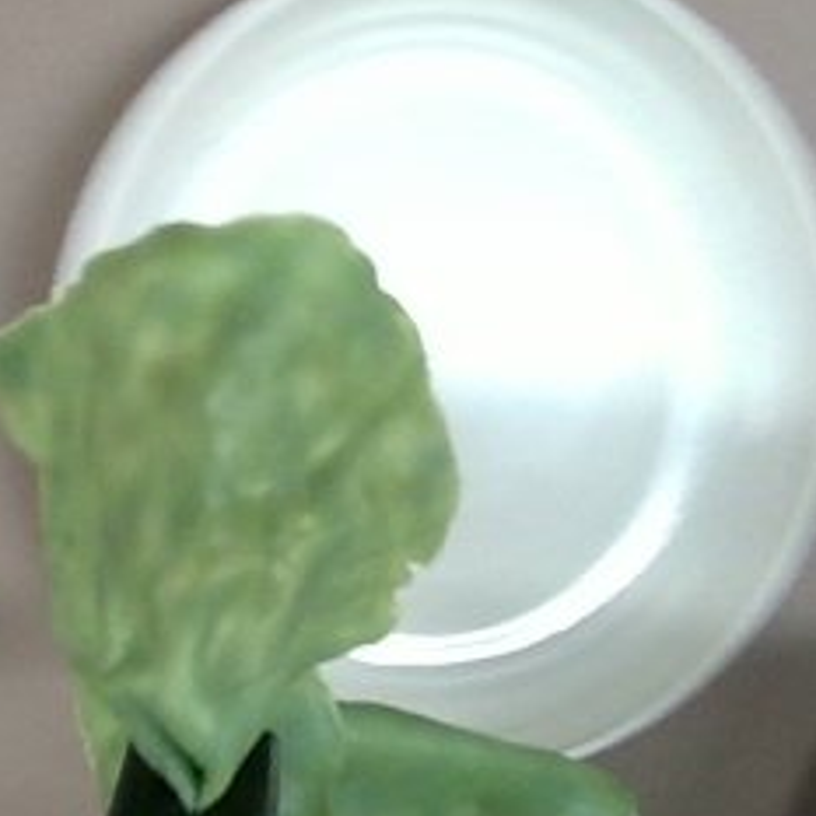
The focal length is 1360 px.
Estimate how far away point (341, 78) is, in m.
0.319
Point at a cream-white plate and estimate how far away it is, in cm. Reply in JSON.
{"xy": [576, 183], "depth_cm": 34.0}
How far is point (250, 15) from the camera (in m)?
0.301
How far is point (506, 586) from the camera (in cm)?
33.8
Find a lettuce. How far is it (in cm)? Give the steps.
Pixel: (218, 408)
Edges: (79, 699), (441, 533)
Span in the image = √((441 - 79)² + (699 - 533)²) = 398 px
Real span ≈ 4.4 cm
Distance from the camera = focal length · real span / span in the image = 1360 · 4.4 / 398 = 15.0 cm
